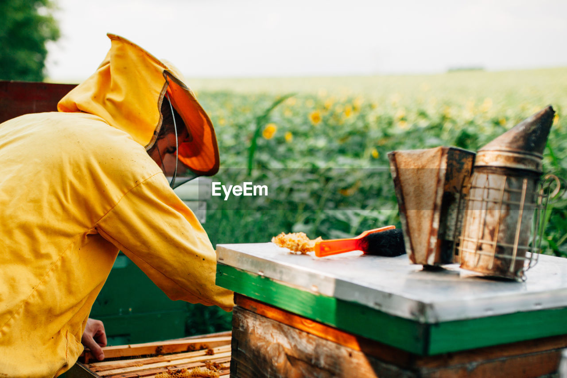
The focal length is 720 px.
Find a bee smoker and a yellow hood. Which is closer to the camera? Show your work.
Bee smoker: pixel (506, 201), depth: about 114.7 cm
Yellow hood: pixel (142, 102), depth: about 169.9 cm
Comparison: 114.7 < 169.9
Closer: bee smoker
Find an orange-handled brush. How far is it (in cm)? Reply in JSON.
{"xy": [366, 243], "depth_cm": 140.7}
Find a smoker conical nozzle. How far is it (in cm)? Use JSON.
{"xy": [519, 144], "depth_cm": 114.6}
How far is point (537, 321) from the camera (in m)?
1.12
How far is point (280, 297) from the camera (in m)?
1.23
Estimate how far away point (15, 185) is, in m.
1.47
